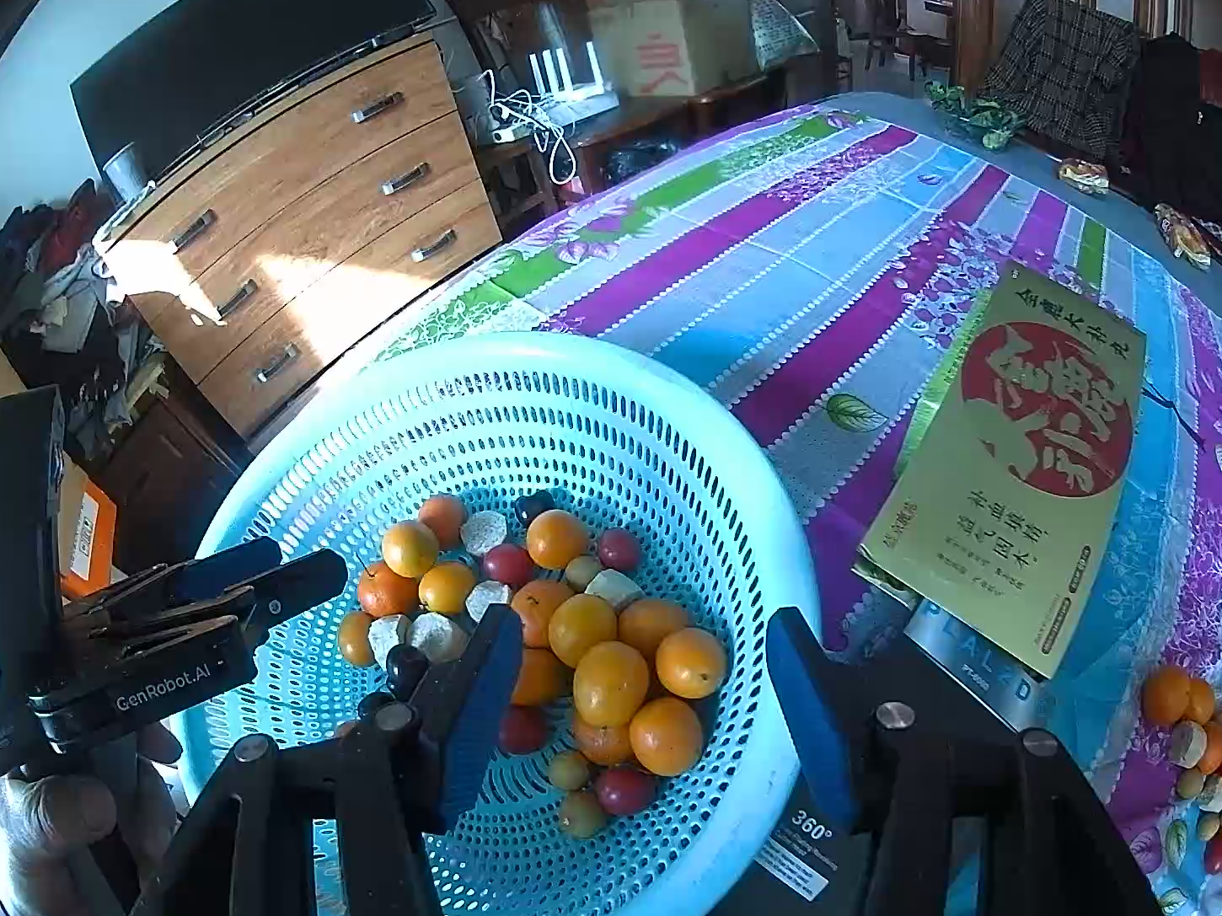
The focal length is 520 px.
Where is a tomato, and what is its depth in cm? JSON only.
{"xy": [584, 621], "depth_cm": 25.1}
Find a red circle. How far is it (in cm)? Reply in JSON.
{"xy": [1042, 408], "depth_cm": 22.0}
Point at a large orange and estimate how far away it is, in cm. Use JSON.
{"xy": [663, 731], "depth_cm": 21.5}
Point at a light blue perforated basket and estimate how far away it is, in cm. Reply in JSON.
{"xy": [490, 420], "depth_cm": 32.7}
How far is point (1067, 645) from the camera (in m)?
0.172
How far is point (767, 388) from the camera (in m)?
0.395
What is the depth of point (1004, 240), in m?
0.495
